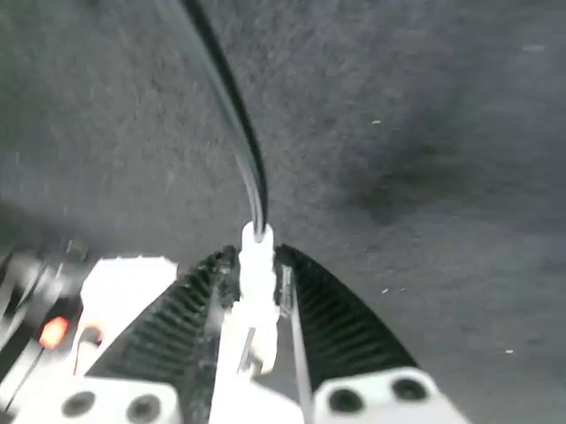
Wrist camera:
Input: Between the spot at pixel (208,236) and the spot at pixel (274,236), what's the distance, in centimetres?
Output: Around 3.4 centimetres.
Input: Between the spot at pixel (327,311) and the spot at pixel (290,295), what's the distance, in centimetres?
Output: Around 1.6 centimetres.
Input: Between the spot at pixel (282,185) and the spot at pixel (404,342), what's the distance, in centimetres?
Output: Around 12.4 centimetres.
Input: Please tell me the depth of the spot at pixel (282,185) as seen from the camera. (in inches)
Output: Around 6.4 inches.
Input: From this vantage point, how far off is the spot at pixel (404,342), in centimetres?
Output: Around 22.3 centimetres.
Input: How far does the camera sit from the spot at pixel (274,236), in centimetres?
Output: Around 18.5 centimetres.
